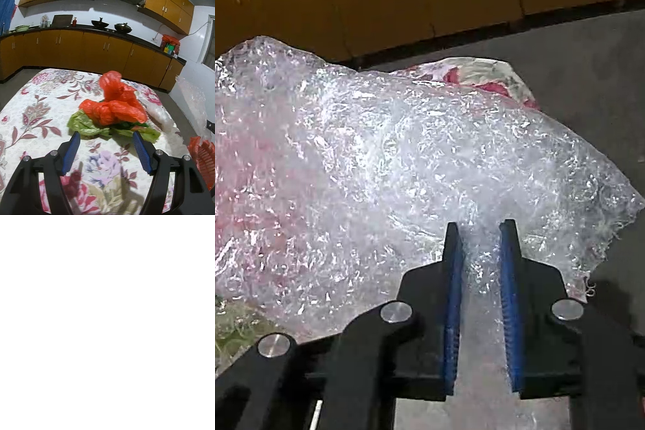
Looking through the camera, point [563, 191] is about 4.8in away.
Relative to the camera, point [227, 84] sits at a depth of 6.0in.
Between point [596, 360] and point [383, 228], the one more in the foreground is point [596, 360].
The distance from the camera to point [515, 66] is 52.4in.
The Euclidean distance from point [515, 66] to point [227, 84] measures 52.4in.
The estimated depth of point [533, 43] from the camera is 55.6in.
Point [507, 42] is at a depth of 57.8in.
